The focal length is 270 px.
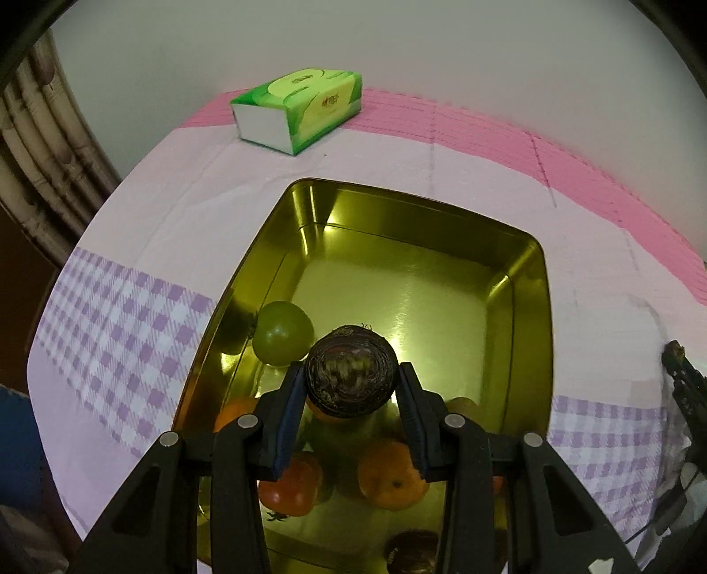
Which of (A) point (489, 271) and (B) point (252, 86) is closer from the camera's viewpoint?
(A) point (489, 271)

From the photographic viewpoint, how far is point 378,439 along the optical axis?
14.5cm

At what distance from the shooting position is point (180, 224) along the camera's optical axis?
219mm

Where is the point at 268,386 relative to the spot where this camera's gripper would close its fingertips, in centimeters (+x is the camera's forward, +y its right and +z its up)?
(2.8, -5.2, -1.9)

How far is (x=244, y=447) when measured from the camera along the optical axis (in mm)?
65

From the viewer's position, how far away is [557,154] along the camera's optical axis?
28.7cm

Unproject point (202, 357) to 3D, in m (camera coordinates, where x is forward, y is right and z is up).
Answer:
(0.119, -0.074, -0.029)

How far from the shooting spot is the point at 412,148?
0.265 m

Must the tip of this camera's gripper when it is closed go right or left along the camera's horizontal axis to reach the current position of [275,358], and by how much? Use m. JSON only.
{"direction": "left", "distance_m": 0.042}

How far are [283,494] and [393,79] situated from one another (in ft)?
1.643

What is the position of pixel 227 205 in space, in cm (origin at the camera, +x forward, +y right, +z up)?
(22.6, -11.6, 8.8)

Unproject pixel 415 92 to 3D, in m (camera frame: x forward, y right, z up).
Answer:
(0.328, 0.100, 0.325)

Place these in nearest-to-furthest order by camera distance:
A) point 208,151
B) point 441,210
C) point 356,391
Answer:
1. point 356,391
2. point 441,210
3. point 208,151

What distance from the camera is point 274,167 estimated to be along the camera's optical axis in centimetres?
25.0

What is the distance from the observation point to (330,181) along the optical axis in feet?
0.546

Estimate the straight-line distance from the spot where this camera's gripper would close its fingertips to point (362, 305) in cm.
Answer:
6.0

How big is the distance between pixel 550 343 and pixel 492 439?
84 millimetres

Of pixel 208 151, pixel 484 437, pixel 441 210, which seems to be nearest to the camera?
pixel 484 437

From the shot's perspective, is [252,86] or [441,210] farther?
[252,86]

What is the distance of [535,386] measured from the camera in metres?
0.123

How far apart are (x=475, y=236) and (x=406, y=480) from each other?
157 millimetres

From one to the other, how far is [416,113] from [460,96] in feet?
0.307

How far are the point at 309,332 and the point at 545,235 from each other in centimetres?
23.9

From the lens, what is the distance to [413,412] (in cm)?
8.3

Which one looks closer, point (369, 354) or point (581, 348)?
point (369, 354)

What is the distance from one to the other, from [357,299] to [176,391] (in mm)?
145

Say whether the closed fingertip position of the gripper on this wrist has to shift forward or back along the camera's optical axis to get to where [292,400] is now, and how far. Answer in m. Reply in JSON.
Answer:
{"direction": "back", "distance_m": 0.042}
